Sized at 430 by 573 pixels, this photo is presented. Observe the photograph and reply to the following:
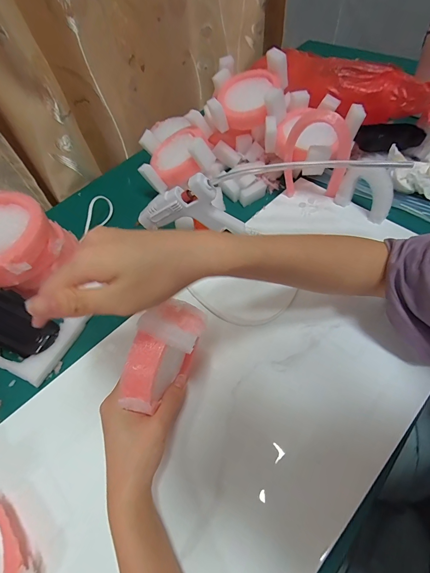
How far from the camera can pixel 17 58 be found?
0.376m

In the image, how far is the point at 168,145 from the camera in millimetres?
498

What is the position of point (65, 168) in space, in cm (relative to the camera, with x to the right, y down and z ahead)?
(-25.5, -20.2, 50.8)

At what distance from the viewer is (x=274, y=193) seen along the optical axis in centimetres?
49.1

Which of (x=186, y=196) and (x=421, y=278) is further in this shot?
(x=186, y=196)

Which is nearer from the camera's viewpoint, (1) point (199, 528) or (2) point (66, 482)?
(1) point (199, 528)

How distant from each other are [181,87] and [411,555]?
0.911m

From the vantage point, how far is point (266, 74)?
45.6 centimetres

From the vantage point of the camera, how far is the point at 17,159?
47.0cm

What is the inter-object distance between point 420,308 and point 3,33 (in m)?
0.546

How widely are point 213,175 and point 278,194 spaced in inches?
4.46

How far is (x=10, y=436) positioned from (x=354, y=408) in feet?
1.155

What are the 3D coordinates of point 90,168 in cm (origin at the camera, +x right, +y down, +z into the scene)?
(-22.4, -21.2, 53.6)

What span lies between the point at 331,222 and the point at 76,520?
45.1 cm

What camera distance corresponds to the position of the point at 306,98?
449 mm

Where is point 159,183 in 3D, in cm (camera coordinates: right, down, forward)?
(-8.8, -16.5, 47.6)

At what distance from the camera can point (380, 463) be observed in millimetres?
268

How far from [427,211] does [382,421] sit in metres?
0.318

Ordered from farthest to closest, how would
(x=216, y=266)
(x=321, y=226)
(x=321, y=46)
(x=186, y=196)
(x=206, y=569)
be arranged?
(x=321, y=46) → (x=321, y=226) → (x=186, y=196) → (x=206, y=569) → (x=216, y=266)

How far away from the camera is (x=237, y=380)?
323 mm

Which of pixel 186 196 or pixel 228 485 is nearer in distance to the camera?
pixel 228 485

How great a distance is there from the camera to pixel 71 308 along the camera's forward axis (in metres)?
0.178

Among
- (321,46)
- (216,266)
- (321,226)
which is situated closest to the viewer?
(216,266)
